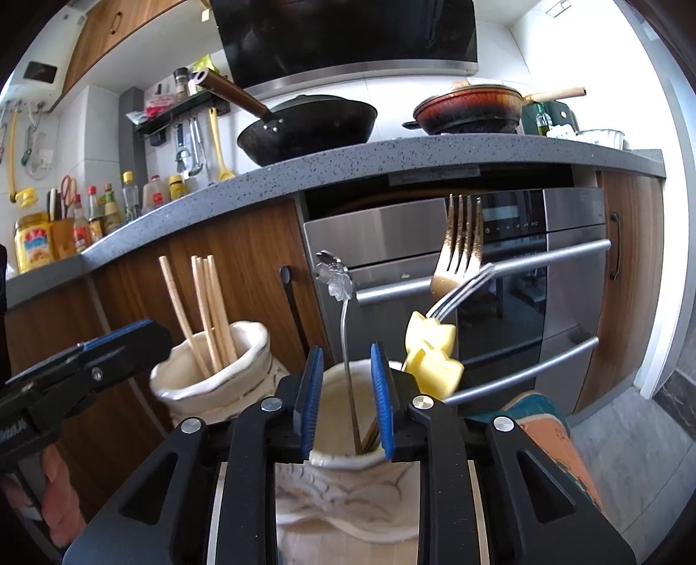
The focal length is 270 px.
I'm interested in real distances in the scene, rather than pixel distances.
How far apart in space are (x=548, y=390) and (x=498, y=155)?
52.0 cm

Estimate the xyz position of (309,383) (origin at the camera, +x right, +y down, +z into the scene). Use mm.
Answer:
(-14, 36, 94)

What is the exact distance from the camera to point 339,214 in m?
0.353

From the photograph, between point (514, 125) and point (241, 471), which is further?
point (514, 125)

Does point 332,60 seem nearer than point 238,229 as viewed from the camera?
No

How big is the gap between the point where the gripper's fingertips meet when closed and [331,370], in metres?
0.041

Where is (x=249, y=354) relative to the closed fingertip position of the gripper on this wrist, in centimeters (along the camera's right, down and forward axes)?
(-5.2, -0.2, 0.0)

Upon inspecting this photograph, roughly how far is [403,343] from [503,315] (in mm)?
183

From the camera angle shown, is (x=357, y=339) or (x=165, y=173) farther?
(x=165, y=173)

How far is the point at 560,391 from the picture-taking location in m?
0.466

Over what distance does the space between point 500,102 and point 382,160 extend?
444 mm

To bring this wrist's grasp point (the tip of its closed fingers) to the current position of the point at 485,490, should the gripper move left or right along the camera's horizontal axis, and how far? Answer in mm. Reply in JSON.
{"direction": "right", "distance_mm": 39}

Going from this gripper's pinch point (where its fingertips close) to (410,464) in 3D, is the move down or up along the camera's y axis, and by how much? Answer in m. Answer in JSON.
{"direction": "down", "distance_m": 0.047}

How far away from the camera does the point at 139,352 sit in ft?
0.285

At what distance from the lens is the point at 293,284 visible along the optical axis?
37.8 centimetres

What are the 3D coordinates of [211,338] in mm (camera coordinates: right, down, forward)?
(-97, 36, 170)

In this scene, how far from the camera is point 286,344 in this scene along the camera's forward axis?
1.329ft

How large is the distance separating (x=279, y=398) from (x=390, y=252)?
1.003 feet

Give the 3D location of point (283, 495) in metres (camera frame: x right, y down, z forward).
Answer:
(-0.040, 0.127, 0.124)

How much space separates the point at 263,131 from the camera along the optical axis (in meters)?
0.474

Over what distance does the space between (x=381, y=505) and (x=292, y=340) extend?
32.3cm

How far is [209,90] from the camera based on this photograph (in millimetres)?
290

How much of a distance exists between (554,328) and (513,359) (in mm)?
113

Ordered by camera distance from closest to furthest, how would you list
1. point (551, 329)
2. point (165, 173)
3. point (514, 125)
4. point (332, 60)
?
point (551, 329) → point (514, 125) → point (332, 60) → point (165, 173)

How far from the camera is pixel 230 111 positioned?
2.541 ft

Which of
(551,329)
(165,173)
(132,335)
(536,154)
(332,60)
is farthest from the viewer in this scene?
(165,173)

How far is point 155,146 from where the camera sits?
775 mm
